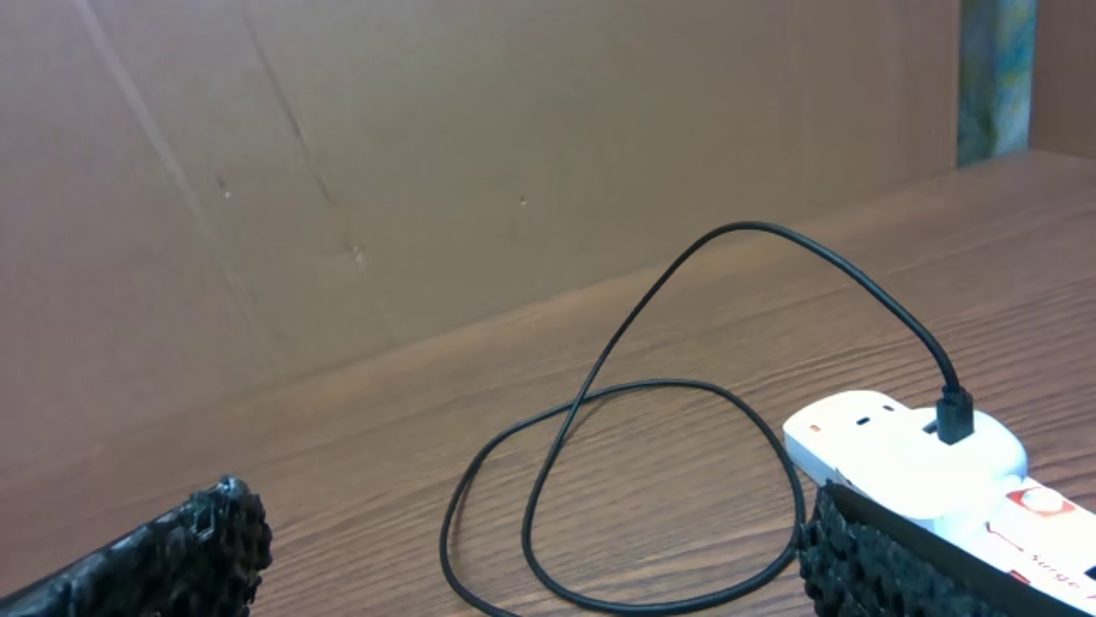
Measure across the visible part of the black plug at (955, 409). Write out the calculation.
Real span ≈ 2.4 cm
Edges: (955, 386), (955, 441)
Apparent span = 441 − 386 = 55 px
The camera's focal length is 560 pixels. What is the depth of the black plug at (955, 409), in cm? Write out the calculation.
Distance = focal length × real span ÷ apparent span = 560 × 2.4 ÷ 55 = 24.4 cm
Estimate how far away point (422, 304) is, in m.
0.634
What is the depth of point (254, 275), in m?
0.610
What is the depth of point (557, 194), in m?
0.595
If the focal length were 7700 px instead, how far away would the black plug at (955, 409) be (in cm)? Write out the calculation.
Distance = focal length × real span ÷ apparent span = 7700 × 2.4 ÷ 55 = 336.0 cm
